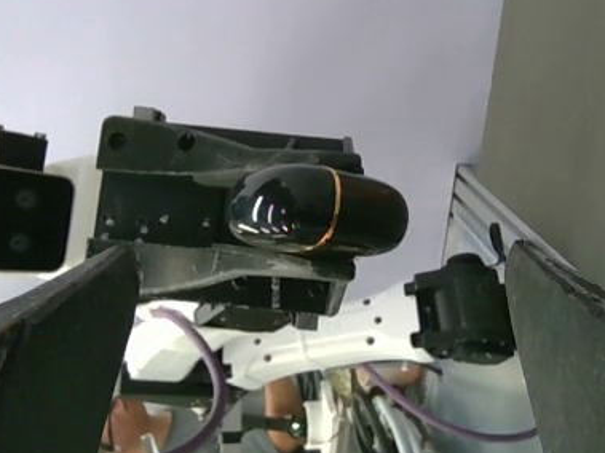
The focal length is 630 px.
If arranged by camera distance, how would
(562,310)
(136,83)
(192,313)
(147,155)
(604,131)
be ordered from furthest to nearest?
(136,83) → (604,131) → (192,313) → (147,155) → (562,310)

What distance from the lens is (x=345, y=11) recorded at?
73.5 centimetres

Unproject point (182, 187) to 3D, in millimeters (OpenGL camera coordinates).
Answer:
(-48, 16, -253)

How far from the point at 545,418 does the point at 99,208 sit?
0.192m

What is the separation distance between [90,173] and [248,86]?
516 mm

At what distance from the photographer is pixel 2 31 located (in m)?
0.694

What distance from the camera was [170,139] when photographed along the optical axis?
239 millimetres

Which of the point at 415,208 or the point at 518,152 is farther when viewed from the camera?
the point at 415,208

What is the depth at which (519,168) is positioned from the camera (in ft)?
2.231

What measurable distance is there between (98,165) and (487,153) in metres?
0.607

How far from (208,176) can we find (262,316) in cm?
18.8

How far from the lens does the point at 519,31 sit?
26.40 inches

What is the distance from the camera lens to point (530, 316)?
0.131 m

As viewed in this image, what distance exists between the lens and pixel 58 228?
26.5 centimetres

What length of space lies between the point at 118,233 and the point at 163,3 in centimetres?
52.3

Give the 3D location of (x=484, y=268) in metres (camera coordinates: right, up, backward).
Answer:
(0.161, -0.037, -0.549)

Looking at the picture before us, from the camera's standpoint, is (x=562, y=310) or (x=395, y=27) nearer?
(x=562, y=310)

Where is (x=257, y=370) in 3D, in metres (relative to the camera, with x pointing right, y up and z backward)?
(-0.039, -0.127, -0.570)

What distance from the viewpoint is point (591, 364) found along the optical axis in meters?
0.101

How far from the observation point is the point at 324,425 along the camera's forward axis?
58.62 inches

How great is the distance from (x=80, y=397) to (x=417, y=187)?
761 millimetres

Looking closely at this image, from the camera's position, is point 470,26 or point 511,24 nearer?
point 511,24

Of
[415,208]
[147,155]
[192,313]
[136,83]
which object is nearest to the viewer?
[147,155]
